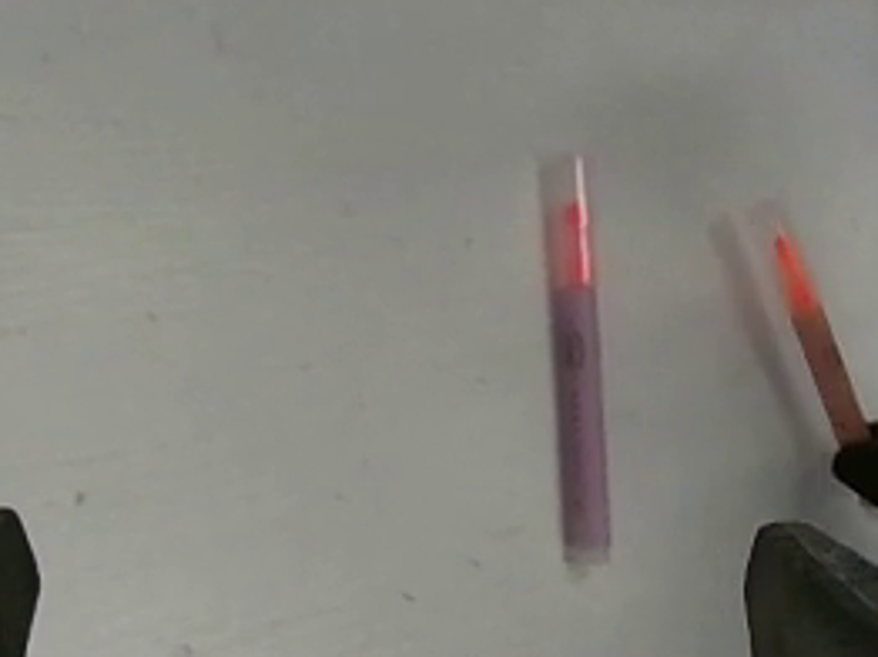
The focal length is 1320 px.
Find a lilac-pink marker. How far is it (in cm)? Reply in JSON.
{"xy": [571, 269], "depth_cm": 38.4}
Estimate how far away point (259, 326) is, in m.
0.329
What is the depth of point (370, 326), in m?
0.348
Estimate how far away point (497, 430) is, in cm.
37.2
